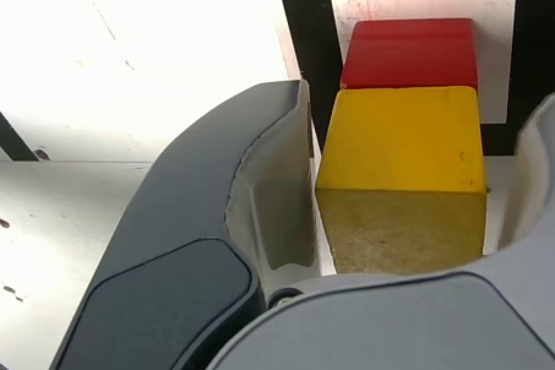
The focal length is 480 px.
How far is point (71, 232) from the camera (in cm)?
32.2
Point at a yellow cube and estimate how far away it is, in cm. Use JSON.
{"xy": [403, 140], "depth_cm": 12.3}
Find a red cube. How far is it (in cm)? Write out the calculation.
Position in the image: (408, 53)
Edge pixels: (347, 53), (474, 53)
Size in the image = 474 - 347 = 127 px
Actual size ~ 4.0 cm
Depth = focal length * actual size / size in the image = 480 * 4.0 / 127 = 15.1 cm
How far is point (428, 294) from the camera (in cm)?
5.9
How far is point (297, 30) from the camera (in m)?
0.18
